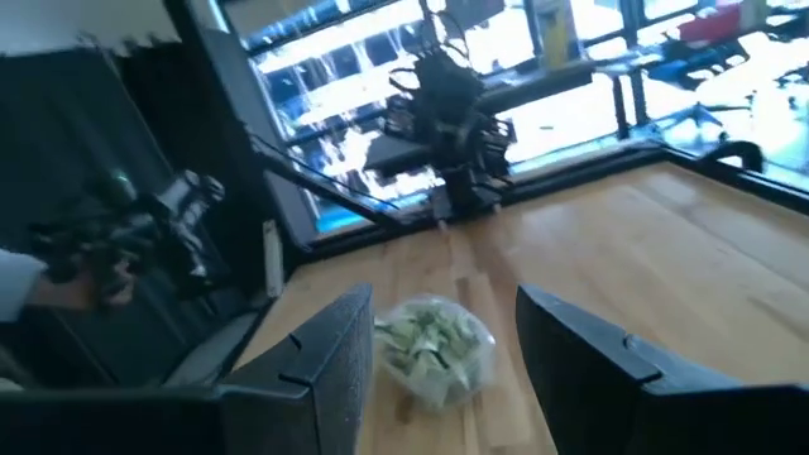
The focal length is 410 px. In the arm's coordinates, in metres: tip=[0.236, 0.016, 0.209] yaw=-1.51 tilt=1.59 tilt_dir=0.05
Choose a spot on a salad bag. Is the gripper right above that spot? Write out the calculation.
Salad bag: pixel (435, 341)
Spot straight below the gripper: below the picture
Error right in the picture: about -0.042 m
Error up in the picture: about 0.226 m
Picture right, in the arm's axes = (cos(yaw), sin(yaw)) = (cos(-1.51), sin(-1.51)) = (0.061, -0.998)
Picture up, in the arm's axes = (-sin(yaw), cos(yaw)) = (0.998, 0.061)
Move = error right * picture right + error up * picture up = -0.042 * (0.061, -0.998) + 0.226 * (0.998, 0.061) = (0.223, 0.056) m
Target = tip + move = (0.236, 0.016) + (0.223, 0.056) = (0.459, 0.072) m
Distance to move = sqrt(0.223^2 + 0.056^2) = 0.230 m
Lined up (within 0.02 m)? 0.230 >= 0.02, so no
